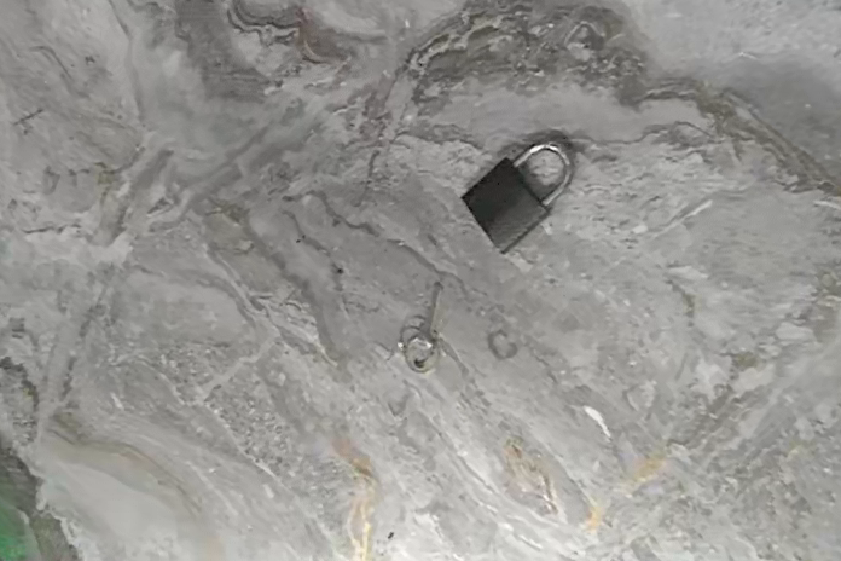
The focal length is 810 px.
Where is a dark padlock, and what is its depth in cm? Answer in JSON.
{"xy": [504, 198], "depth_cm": 36.7}
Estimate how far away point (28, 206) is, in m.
0.510
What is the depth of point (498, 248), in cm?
36.9
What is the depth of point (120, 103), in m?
0.490
